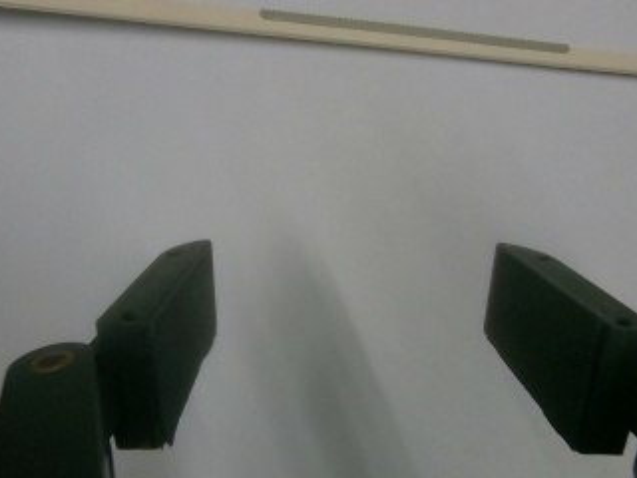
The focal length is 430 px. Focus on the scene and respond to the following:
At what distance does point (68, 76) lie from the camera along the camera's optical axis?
0.542 feet

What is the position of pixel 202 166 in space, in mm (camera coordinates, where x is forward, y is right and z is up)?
(164, -44, 28)

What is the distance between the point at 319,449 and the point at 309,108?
128 millimetres

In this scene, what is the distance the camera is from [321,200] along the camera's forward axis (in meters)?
0.17

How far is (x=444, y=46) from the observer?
0.20 metres

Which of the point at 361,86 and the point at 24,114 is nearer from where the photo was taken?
the point at 24,114

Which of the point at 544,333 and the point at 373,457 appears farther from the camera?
the point at 373,457

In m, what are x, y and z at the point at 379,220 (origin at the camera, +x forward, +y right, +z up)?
(0.168, 0.023, 0.007)

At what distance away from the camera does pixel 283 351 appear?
0.15 metres

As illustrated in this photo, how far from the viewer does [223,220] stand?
15.9cm

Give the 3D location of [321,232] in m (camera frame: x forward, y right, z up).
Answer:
(0.163, 0.001, 0.003)

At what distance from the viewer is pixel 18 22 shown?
0.552 feet

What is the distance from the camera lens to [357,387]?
0.15 metres

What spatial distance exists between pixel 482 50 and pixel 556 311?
0.523 feet

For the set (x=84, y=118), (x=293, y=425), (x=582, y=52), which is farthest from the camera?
(x=582, y=52)

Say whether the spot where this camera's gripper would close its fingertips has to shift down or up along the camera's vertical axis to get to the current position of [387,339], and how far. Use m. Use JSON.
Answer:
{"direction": "down", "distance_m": 0.027}

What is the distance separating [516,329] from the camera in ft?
0.30

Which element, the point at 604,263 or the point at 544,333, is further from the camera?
the point at 604,263

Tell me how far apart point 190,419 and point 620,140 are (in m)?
0.22

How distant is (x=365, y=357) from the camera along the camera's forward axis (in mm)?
151

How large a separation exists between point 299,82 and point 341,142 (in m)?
0.03

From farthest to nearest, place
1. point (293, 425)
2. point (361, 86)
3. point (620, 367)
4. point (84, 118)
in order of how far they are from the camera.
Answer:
point (361, 86) > point (84, 118) > point (293, 425) > point (620, 367)

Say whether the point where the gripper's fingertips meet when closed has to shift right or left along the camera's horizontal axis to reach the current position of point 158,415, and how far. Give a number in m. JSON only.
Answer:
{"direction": "left", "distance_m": 0.033}

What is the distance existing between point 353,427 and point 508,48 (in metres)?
0.18

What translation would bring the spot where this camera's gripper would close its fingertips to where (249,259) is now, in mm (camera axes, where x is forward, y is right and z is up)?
(43, -32, 1)

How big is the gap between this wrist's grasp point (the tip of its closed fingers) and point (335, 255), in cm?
4.9

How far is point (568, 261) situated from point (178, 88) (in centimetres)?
17.2
